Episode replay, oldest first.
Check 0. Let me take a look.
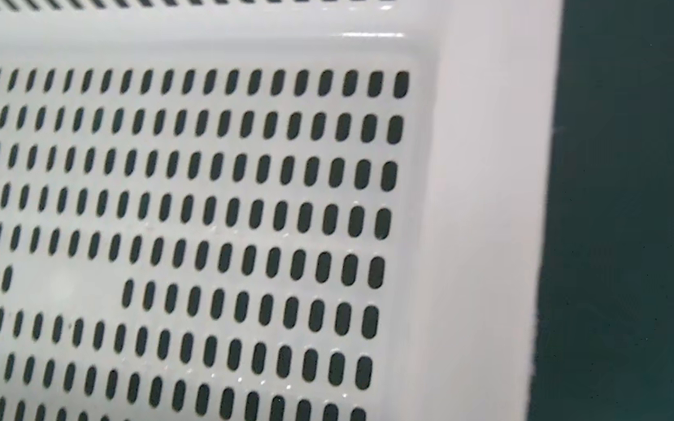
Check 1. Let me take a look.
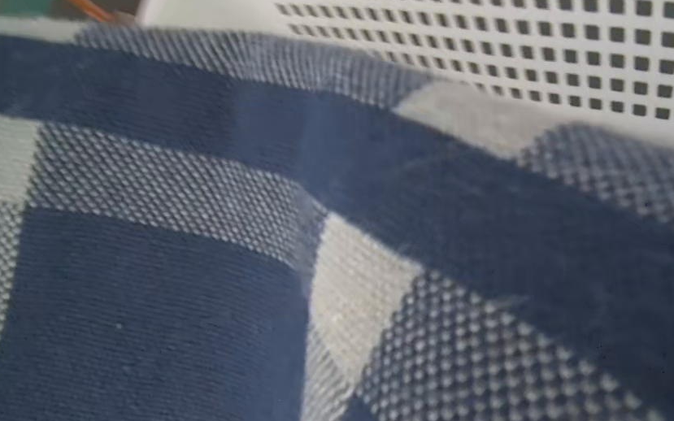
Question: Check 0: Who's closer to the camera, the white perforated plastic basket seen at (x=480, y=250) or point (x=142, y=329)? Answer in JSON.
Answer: {"answer": "white perforated plastic basket seen at (x=480, y=250)"}

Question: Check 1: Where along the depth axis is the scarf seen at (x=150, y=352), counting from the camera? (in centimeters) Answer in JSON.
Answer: {"answer_cm": 13.1}

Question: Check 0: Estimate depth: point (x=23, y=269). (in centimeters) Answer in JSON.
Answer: {"answer_cm": 22.1}

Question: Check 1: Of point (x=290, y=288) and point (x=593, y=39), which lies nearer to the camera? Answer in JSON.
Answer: {"answer": "point (x=290, y=288)"}

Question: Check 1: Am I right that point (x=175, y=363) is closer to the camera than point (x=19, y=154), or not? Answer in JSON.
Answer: {"answer": true}

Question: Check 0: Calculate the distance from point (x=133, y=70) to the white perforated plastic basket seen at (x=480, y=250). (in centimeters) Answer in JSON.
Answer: {"answer_cm": 19.0}

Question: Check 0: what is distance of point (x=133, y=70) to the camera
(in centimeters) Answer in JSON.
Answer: {"answer_cm": 22.6}

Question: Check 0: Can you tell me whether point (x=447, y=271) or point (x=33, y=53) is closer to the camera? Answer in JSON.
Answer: {"answer": "point (x=447, y=271)"}

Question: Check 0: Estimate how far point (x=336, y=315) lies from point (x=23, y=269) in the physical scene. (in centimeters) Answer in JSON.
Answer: {"answer_cm": 12.7}

